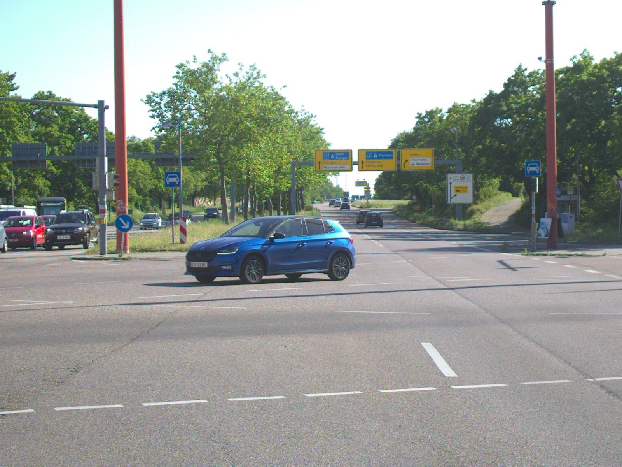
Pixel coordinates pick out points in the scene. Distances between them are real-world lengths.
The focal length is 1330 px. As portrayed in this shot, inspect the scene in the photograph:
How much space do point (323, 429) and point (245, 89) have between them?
70.8 m

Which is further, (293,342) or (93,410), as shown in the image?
(293,342)

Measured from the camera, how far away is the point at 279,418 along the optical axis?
10.2 metres

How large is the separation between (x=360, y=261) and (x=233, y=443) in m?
20.9

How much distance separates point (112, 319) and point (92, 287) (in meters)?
8.15

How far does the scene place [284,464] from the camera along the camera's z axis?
27.6 ft

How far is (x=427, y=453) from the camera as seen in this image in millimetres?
8759

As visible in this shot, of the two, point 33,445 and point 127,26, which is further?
point 127,26

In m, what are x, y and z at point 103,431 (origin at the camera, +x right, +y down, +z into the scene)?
(-1.52, 1.44, 9.76)

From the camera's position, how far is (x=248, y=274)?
28.0 meters

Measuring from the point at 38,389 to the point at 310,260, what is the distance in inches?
680

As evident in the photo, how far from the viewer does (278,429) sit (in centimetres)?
970

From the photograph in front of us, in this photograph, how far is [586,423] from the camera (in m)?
9.94

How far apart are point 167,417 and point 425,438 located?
2133 millimetres

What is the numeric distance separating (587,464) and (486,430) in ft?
4.54

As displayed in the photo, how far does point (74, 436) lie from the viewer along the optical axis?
953 cm

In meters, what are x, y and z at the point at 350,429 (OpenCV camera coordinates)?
(0.29, 1.42, 9.73)

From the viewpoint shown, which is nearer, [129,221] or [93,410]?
[93,410]

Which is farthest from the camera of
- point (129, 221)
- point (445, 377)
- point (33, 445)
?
point (129, 221)

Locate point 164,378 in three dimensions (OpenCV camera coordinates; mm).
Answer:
(-1364, 1336, 12427)

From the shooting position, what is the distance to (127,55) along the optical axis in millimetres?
47936

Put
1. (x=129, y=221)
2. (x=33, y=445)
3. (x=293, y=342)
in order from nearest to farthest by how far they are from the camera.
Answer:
1. (x=33, y=445)
2. (x=293, y=342)
3. (x=129, y=221)

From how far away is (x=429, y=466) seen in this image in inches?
327
